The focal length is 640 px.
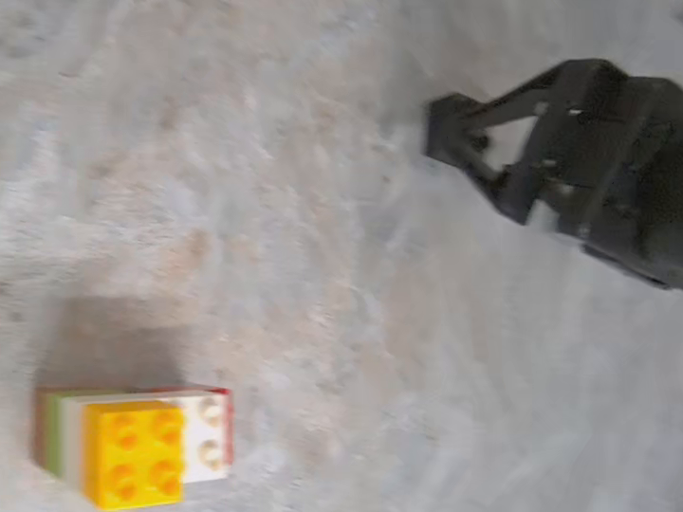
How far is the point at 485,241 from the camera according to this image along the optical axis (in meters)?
0.460

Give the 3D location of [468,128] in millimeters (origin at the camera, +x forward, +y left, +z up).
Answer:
(411, -64, 66)

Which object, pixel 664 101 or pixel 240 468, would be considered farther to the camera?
pixel 664 101

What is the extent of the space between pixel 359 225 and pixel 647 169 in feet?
0.411

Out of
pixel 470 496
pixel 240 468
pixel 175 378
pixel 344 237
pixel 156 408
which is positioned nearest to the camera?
pixel 156 408

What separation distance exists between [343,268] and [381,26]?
135 mm

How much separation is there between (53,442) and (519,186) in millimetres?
264

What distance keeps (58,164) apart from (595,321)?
41.0 cm

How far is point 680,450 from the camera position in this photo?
0.612m

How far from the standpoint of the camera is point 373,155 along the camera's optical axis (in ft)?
1.298

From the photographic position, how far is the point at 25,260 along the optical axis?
0.807 ft

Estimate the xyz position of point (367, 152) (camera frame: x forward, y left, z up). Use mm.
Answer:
(393, -11, 54)

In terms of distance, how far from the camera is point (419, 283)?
417 millimetres

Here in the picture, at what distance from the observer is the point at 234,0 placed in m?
0.332

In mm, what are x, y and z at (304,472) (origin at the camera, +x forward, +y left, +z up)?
(347, 20, -109)

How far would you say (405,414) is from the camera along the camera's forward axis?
1.323 feet

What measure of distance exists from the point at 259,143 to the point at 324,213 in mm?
54

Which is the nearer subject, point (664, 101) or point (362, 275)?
point (664, 101)

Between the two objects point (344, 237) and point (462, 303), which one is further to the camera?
point (462, 303)

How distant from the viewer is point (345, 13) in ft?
1.268

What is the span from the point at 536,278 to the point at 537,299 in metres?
0.013

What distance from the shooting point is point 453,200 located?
0.442 m

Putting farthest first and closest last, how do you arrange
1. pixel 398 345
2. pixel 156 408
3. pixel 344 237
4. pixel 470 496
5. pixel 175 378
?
pixel 470 496
pixel 398 345
pixel 344 237
pixel 175 378
pixel 156 408
